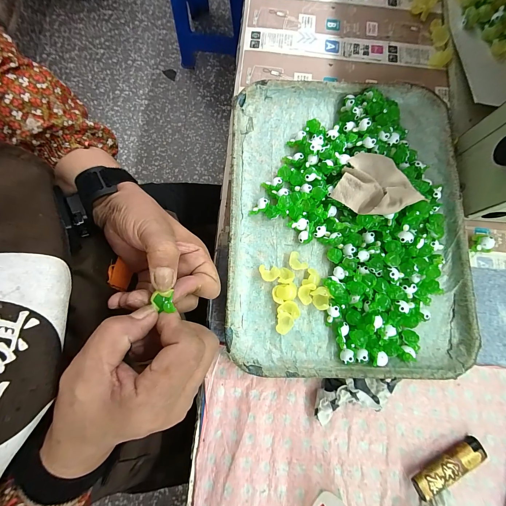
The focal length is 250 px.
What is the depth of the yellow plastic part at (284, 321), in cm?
26.6
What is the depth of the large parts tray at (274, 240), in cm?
28.3
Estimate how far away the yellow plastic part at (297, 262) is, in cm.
28.0
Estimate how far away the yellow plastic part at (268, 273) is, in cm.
27.6
